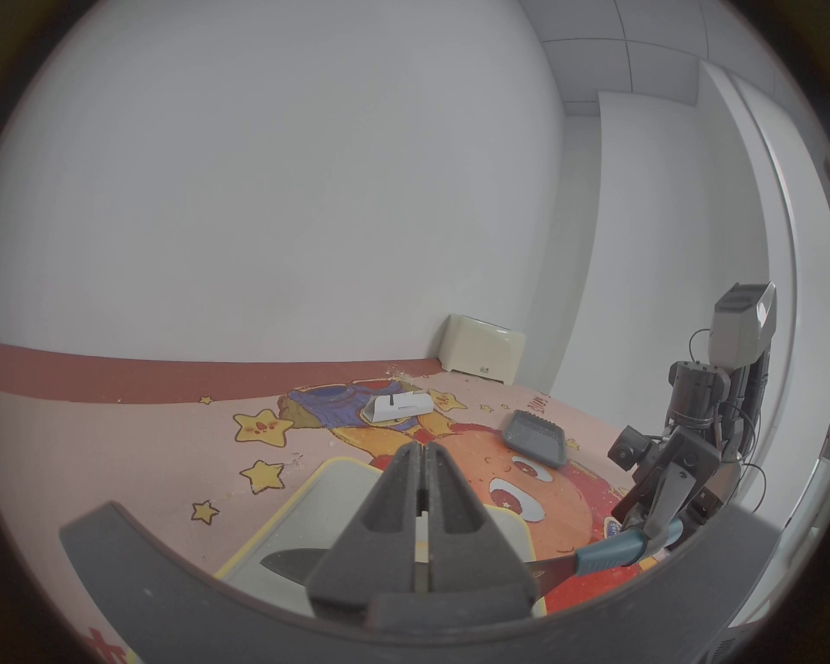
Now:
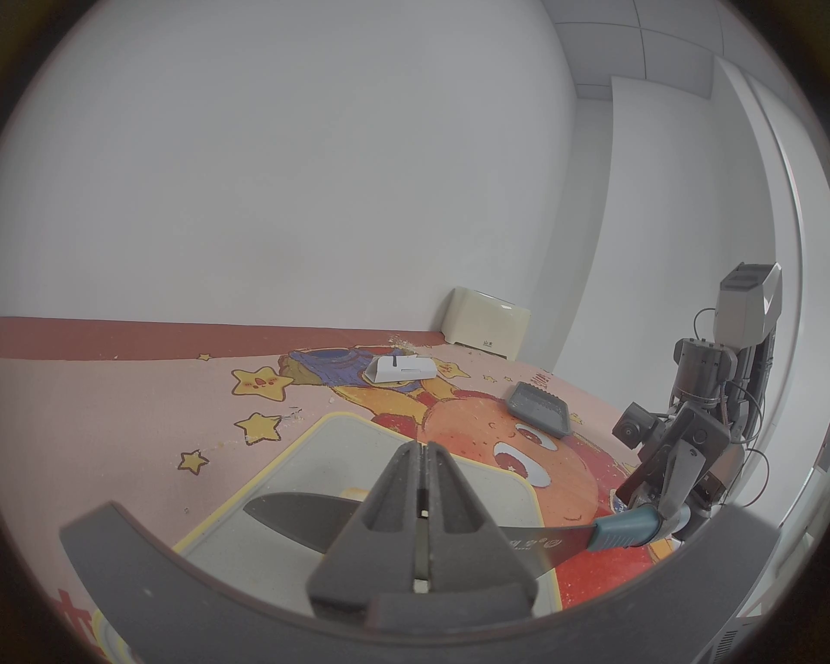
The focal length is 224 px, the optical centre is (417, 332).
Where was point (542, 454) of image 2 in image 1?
[537, 486]
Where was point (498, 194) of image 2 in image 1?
[490, 220]
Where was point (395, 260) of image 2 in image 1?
[390, 292]
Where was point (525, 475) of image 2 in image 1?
[520, 511]
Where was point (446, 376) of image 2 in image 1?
[443, 409]
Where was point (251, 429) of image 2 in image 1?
[256, 478]
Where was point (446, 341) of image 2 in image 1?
[443, 369]
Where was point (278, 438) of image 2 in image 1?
[282, 486]
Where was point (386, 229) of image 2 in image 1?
[381, 262]
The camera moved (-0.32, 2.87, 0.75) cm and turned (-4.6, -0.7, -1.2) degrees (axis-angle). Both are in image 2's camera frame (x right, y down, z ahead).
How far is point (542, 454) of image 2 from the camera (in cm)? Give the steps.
Same point in image 1: (537, 486)
Lens distortion: too large to triangulate
Depth by eye: about 22.5 cm
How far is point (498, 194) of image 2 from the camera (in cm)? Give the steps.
Same point in image 1: (490, 220)
Lens distortion: too large to triangulate
Depth by eye: about 65.4 cm
